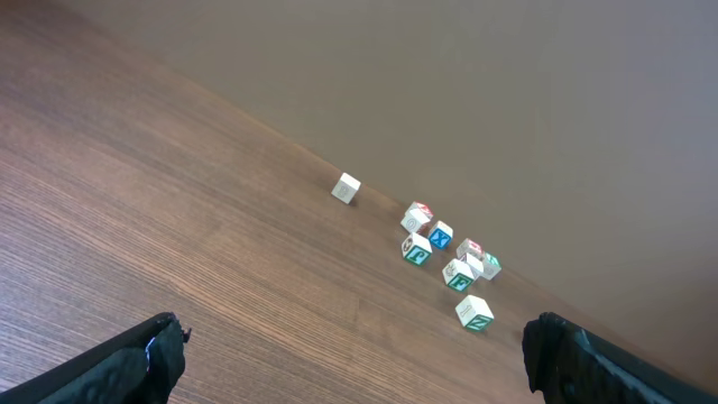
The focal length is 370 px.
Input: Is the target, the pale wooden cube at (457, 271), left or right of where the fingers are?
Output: To bring the tool in line with the pale wooden cube at (457, 271), nudge it right.
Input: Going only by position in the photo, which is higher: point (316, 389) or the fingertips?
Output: The fingertips are higher in the photo.
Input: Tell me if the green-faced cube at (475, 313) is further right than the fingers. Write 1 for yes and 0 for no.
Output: 1
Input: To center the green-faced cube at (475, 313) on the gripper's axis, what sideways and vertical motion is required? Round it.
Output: The sideways and vertical offset from the gripper's axis to the green-faced cube at (475, 313) is 14 centimetres to the right and 25 centimetres down.
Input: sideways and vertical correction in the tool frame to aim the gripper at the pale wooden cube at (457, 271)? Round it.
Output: The alignment correction needed for the pale wooden cube at (457, 271) in the gripper frame is 14 centimetres to the right and 24 centimetres down.
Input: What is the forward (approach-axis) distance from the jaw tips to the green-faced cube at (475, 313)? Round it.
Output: Depth-wise, along the approach, the green-faced cube at (475, 313) lies in front of the fingers by 27 centimetres.
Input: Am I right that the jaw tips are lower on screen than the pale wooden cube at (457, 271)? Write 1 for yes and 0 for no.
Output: 1.
